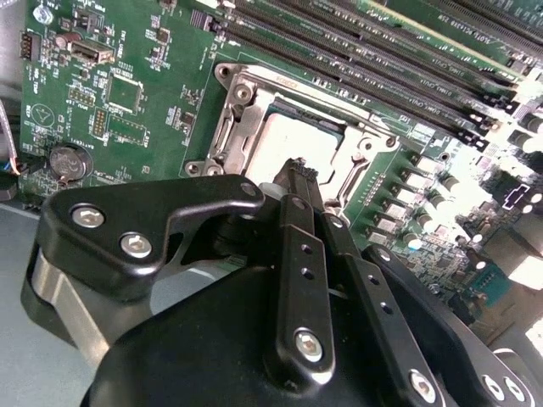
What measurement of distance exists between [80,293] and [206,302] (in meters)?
0.03

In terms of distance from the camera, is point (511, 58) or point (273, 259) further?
point (511, 58)

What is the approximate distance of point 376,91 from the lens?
0.542 feet

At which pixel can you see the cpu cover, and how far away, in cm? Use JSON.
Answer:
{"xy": [344, 148], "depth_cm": 17.6}

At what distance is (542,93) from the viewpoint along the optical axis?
6.57 inches

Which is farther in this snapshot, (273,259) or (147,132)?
(147,132)

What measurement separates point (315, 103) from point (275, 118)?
0.86 inches

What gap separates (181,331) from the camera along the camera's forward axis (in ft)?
0.21

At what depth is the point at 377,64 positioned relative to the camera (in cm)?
15.9

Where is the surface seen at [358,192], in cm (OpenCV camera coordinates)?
(5.1, -0.6, 19.5)

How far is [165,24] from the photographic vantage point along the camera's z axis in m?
0.16

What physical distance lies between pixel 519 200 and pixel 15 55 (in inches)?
11.24

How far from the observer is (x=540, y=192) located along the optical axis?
180 mm

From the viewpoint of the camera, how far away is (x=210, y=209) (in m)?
0.10

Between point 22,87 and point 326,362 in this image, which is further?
point 22,87

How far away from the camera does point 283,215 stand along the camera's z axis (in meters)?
0.11

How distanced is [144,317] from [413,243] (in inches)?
6.84

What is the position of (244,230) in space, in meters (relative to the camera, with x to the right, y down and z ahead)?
(-0.009, 0.010, 0.113)
